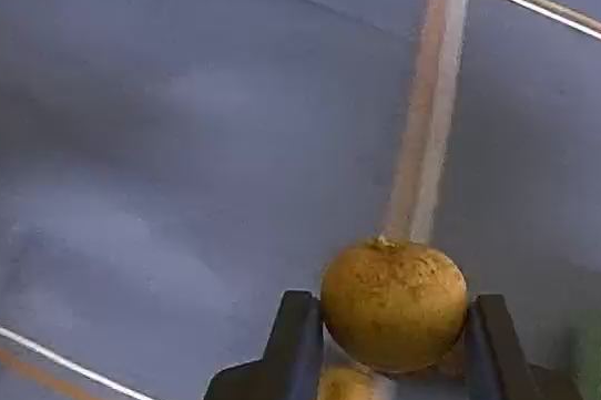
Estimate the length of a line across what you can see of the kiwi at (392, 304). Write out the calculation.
Actual size ≈ 2.4 cm
Edges: (373, 373), (410, 241)
Apparent size = √((410 - 373)² + (373 - 241)²) = 137 px
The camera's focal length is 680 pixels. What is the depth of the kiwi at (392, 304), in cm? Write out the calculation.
Depth = focal length × actual size / apparent size = 680 × 2.4 / 137 = 11.9 cm
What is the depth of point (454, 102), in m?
0.276
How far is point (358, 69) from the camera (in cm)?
26.9
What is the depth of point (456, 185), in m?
0.258
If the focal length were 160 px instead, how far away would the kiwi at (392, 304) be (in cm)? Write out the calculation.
Depth = focal length × actual size / apparent size = 160 × 2.4 / 137 = 2.8 cm
